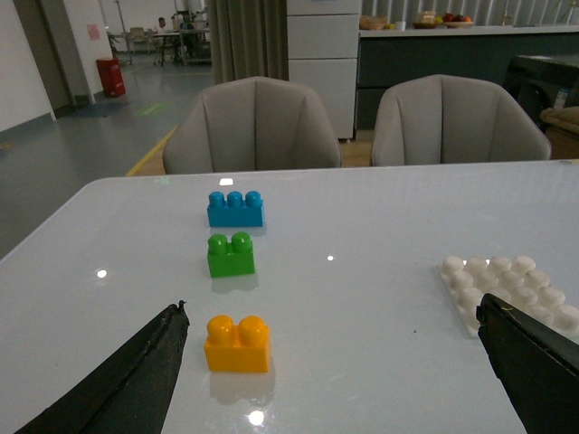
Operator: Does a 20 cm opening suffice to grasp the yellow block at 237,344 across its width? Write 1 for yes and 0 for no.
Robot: 1
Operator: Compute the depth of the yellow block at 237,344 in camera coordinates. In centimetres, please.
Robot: roughly 36.7 cm
